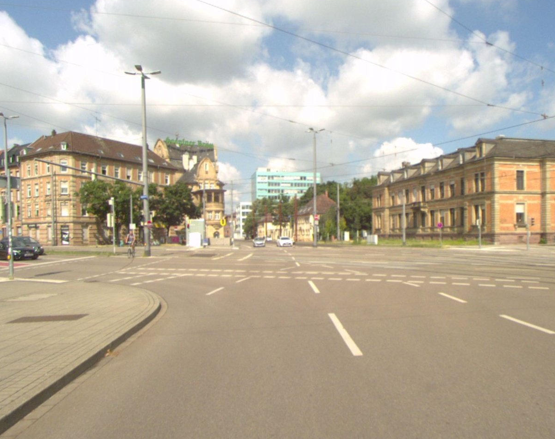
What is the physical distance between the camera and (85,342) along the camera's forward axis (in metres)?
6.57

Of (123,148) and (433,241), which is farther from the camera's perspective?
(123,148)

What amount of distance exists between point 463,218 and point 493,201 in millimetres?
7778

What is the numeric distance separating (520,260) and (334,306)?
18740 millimetres

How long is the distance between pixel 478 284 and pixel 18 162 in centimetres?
8153

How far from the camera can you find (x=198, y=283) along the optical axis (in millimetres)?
15263

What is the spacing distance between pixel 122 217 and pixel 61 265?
43853mm

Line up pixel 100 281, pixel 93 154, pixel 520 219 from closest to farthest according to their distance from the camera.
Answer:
pixel 100 281 → pixel 520 219 → pixel 93 154

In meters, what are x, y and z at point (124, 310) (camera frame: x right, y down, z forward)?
(-3.48, 2.09, 9.65)

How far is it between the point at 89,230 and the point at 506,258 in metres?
65.6

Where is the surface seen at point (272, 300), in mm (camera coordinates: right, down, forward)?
(-106, 2110, 10795)

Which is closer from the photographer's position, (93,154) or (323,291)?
(323,291)

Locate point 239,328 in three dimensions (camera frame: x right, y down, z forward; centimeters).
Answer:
(-69, 203, 775)

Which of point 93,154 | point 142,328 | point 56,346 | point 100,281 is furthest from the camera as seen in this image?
point 93,154

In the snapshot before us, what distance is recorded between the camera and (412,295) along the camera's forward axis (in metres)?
10.8

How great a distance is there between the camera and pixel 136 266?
24172 mm

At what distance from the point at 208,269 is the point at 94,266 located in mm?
7855

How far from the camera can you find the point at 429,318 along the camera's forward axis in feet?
26.1

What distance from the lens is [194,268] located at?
2195 cm

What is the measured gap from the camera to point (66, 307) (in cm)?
1027

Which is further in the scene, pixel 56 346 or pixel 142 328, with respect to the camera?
pixel 142 328

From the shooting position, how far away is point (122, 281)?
55.8ft

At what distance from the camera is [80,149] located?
71.6 metres
